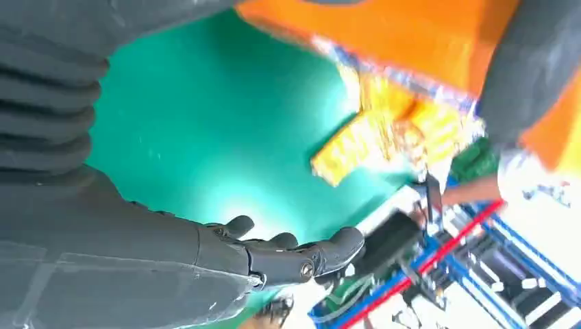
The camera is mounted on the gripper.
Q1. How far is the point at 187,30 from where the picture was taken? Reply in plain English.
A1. Depth: 0.221 m.

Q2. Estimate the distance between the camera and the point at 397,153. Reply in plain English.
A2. That's 0.634 m.

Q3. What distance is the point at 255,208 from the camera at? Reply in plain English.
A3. Looks like 0.460 m.

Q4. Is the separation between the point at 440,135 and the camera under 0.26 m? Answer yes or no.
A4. No.

